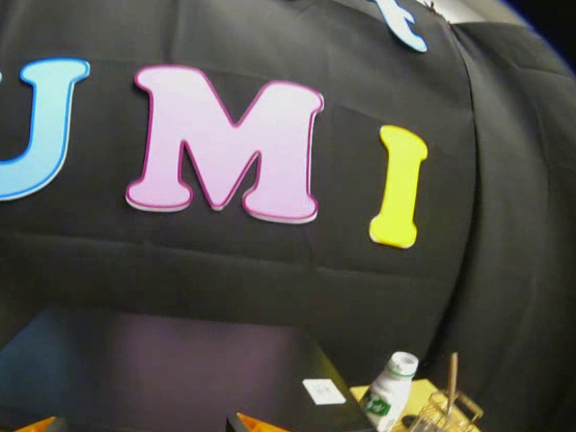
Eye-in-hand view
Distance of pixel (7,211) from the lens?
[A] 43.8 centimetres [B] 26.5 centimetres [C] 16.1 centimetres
[A] 43.8 centimetres
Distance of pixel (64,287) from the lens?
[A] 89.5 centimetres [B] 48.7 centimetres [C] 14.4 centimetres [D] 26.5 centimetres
[B] 48.7 centimetres
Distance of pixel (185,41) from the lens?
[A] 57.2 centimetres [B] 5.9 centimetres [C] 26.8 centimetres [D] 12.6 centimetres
[A] 57.2 centimetres
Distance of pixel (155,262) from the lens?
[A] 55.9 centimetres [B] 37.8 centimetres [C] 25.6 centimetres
[A] 55.9 centimetres
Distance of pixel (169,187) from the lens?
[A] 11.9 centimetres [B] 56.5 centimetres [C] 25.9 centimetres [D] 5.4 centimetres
[B] 56.5 centimetres
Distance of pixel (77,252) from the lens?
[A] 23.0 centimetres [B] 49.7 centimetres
[B] 49.7 centimetres
